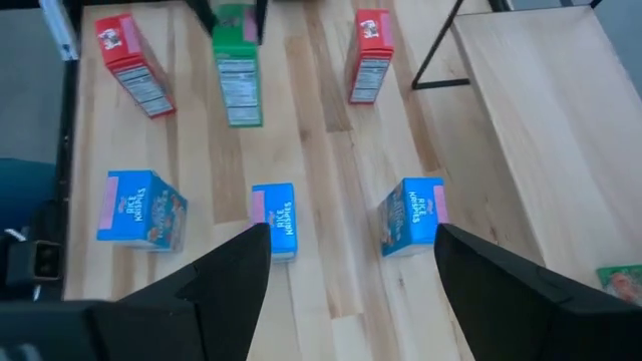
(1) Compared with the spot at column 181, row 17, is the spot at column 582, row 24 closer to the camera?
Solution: Yes
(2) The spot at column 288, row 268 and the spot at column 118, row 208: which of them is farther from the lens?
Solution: I think the spot at column 288, row 268.
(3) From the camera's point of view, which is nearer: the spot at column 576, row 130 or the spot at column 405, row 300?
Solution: Should be the spot at column 576, row 130.
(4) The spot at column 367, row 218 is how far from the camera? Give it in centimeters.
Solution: Close to 46.4 centimeters.
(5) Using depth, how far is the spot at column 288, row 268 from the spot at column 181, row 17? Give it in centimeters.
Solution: About 45.8 centimeters.
